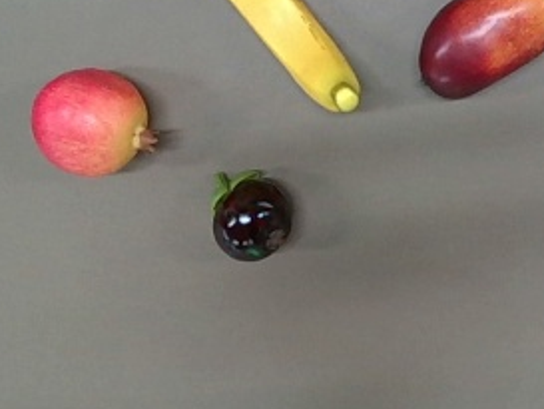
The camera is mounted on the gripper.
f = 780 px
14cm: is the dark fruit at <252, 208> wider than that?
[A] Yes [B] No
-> B
